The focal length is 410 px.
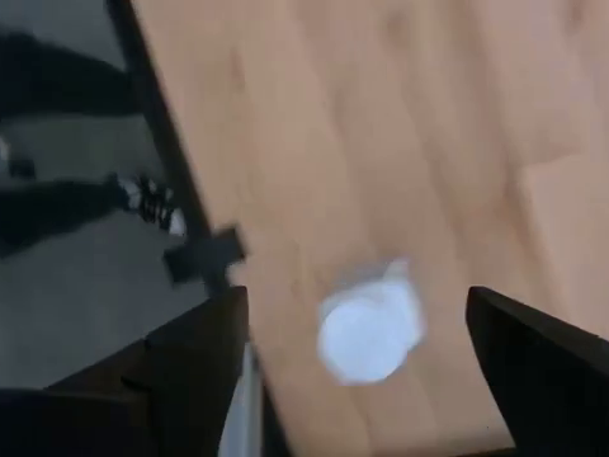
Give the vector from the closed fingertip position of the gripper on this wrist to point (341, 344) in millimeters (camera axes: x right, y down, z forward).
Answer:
(1, 33, 77)

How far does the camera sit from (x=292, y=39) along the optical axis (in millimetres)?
256

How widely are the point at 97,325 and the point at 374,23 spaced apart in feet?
3.45

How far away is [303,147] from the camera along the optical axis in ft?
0.86

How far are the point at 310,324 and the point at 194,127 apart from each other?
15.3 centimetres

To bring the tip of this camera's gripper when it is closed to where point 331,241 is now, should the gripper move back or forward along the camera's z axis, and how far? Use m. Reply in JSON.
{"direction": "forward", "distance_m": 0.157}

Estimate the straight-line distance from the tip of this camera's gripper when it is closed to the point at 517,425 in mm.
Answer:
44

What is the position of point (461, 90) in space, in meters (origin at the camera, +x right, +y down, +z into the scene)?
(0.091, -0.080, 0.234)

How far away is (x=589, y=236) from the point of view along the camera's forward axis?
22.6 centimetres

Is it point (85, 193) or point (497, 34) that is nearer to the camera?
point (497, 34)

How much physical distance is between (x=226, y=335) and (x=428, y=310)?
194 mm

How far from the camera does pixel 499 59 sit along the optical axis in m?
0.23

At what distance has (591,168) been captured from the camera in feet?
0.73

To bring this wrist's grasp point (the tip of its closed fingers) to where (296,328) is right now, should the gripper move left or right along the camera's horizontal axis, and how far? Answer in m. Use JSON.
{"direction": "left", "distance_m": 0.021}

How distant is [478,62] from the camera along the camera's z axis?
0.755ft

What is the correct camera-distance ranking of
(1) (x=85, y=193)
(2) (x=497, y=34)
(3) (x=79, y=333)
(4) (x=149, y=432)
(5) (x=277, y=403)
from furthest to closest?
(3) (x=79, y=333) → (1) (x=85, y=193) → (5) (x=277, y=403) → (2) (x=497, y=34) → (4) (x=149, y=432)

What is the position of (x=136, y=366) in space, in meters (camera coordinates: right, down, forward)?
(-0.026, 0.021, 0.065)

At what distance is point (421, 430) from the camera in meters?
0.27

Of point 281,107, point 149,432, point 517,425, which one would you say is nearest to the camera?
point 149,432

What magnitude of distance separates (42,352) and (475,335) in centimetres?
125.8

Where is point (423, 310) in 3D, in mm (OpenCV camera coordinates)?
(75, 51, 255)

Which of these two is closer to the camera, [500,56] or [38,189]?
[500,56]

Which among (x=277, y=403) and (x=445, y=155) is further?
(x=277, y=403)

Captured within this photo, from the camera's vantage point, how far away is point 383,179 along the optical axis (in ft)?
0.83

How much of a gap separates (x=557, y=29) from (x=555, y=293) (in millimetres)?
148

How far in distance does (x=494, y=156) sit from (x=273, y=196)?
0.14 metres

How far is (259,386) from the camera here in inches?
11.45
